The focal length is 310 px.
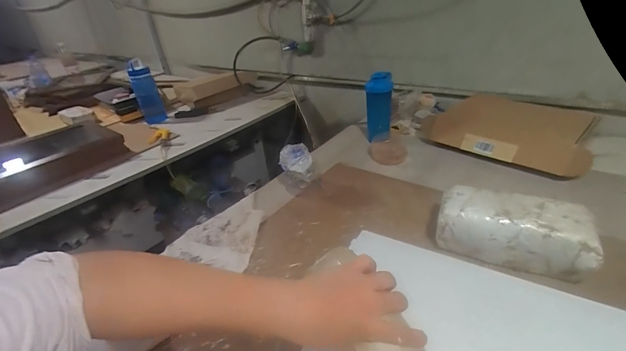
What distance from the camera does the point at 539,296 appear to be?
1.547ft

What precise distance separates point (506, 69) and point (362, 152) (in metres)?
0.770

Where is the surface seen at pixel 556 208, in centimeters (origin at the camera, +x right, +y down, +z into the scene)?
(42.3, 5.7, 54.5)

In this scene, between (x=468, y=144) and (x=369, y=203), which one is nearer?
(x=369, y=203)

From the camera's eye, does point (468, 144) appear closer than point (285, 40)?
Yes

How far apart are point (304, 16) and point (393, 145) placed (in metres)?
0.760

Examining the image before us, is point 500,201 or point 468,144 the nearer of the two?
point 500,201

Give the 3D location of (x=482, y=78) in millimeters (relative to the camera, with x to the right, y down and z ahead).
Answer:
(711, -409, 1314)

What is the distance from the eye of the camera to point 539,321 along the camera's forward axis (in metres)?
0.444

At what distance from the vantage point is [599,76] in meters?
1.203

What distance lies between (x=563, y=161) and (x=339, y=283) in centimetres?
78.8

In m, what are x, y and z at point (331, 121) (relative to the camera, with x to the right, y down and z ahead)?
(0.105, -0.307, 1.769)

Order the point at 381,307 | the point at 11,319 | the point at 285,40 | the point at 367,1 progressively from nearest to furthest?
1. the point at 11,319
2. the point at 381,307
3. the point at 367,1
4. the point at 285,40

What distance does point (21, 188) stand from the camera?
116.0 centimetres

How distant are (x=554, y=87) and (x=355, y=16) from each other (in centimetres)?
86.1

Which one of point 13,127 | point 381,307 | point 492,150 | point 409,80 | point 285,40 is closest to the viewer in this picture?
point 381,307

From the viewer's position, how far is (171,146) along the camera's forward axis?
139.7 centimetres

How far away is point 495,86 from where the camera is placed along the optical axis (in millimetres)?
1330

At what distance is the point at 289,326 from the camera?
0.947 ft

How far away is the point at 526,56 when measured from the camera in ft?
4.064

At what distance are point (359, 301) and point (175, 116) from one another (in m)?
1.788

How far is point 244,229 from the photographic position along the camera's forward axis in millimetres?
734

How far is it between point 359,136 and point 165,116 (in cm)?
118.9
